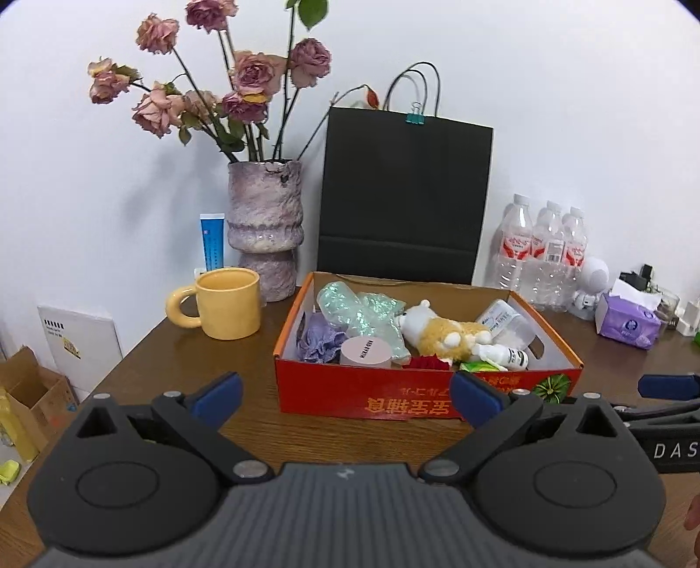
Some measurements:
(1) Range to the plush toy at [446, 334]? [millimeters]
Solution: Somewhere near 374 millimeters.
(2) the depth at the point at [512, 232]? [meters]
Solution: That's 0.545 meters.
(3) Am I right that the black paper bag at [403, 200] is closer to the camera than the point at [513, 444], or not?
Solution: No
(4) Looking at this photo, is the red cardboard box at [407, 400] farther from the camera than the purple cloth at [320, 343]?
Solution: No
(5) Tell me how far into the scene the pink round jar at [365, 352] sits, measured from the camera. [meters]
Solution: That's 0.338 meters.
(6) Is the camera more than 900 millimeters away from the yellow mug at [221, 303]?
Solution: No
